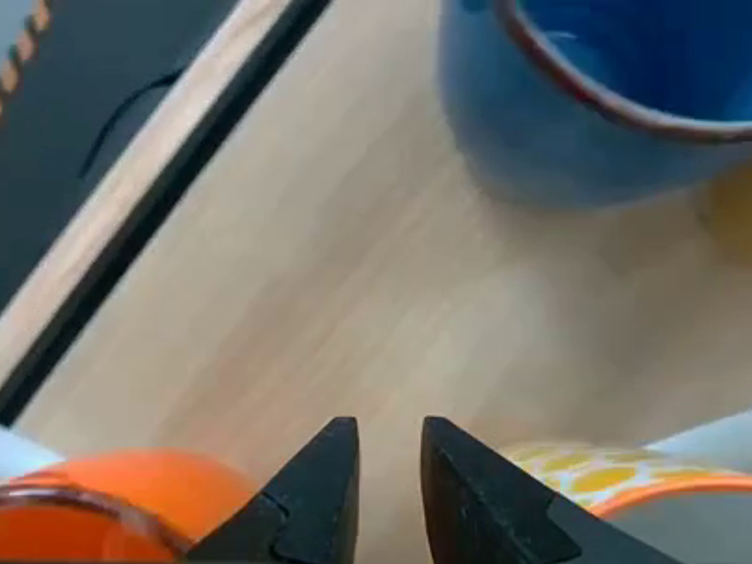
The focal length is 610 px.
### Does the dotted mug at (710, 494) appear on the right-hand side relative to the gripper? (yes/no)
Yes.

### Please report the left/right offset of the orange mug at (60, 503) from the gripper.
Maybe 2.4 in to the left.

